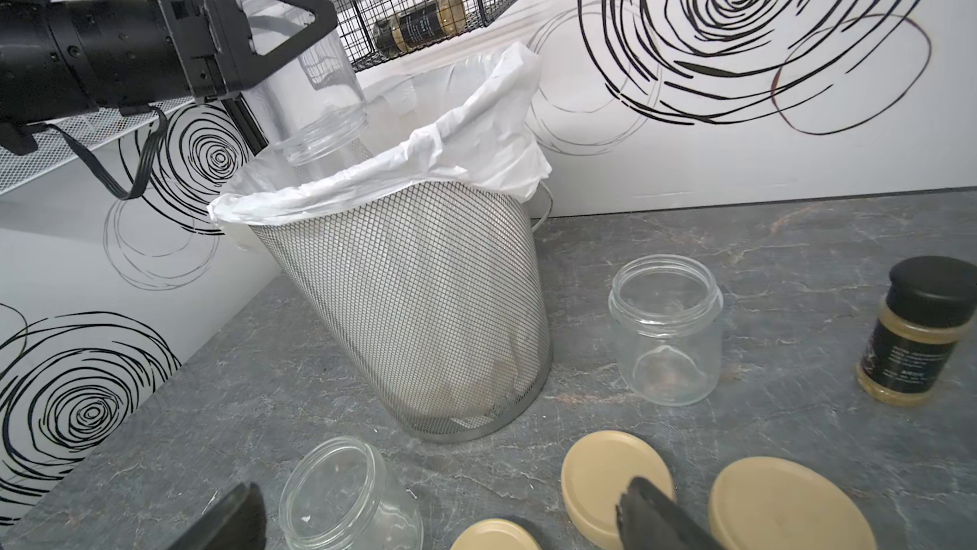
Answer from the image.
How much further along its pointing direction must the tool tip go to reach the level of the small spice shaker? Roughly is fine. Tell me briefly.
About 6 inches, forward only.
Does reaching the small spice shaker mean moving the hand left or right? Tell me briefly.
Right, I think.
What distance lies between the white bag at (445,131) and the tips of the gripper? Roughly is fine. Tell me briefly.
Around 8 inches to the white bag.
